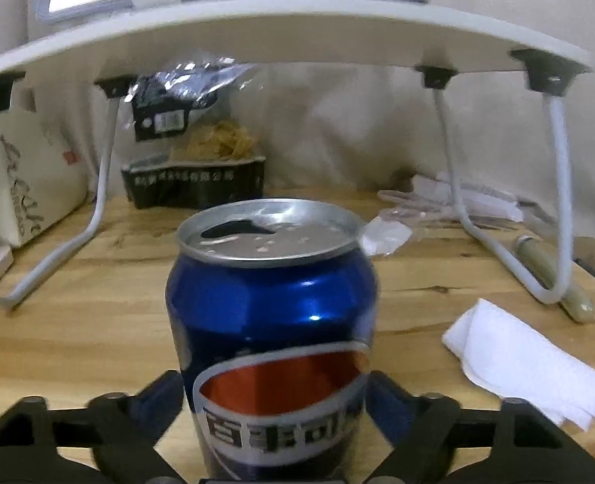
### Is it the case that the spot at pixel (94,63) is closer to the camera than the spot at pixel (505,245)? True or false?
True.

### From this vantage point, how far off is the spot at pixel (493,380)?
17.6 cm.

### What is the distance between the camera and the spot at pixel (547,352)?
17.2 cm.

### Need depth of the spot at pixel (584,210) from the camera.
54.6 cm.

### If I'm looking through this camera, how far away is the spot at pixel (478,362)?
18.3 cm.

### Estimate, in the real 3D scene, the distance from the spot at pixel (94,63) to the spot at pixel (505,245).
44.5 cm.

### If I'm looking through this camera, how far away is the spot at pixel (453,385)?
19.6 cm.

